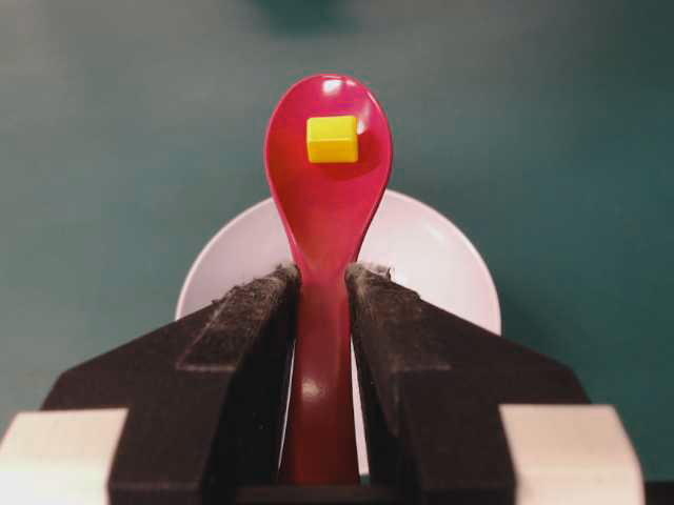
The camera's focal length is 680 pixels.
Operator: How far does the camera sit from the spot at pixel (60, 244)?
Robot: 17.2 inches
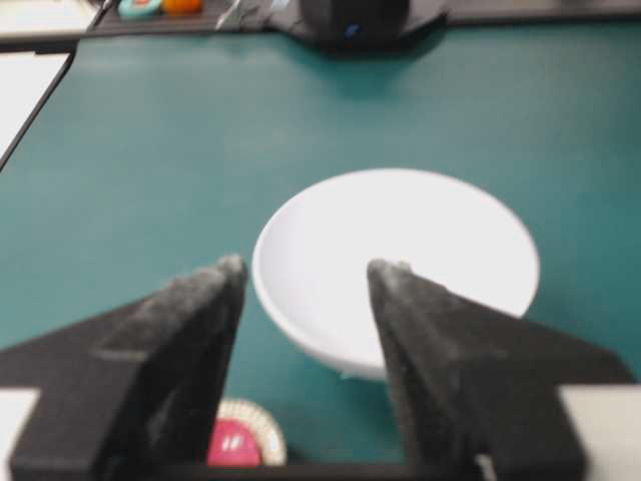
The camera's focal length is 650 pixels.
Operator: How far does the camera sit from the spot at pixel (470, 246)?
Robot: 15.6 inches
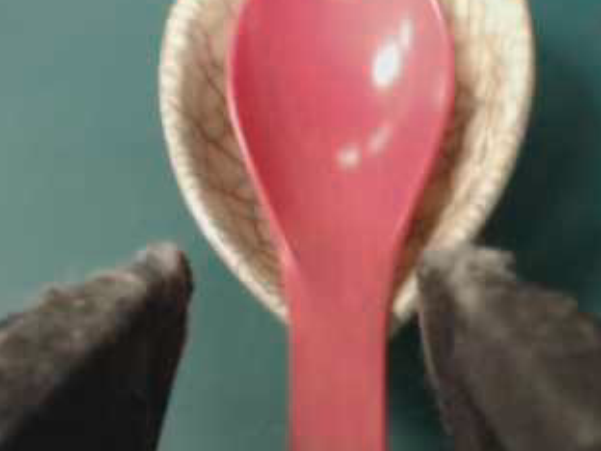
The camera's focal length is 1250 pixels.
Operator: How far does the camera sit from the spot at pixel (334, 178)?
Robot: 8.3 inches
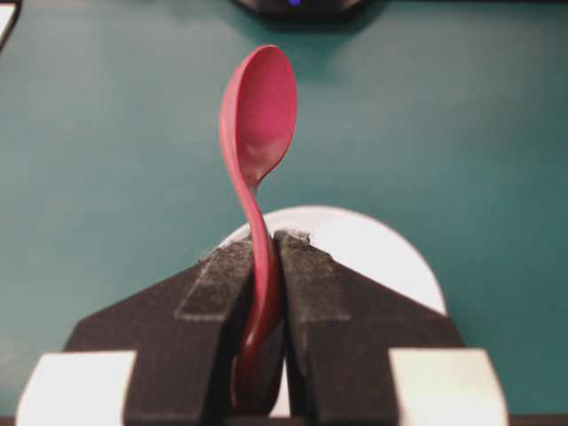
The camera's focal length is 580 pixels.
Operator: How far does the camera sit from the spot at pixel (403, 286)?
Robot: 14.8 inches
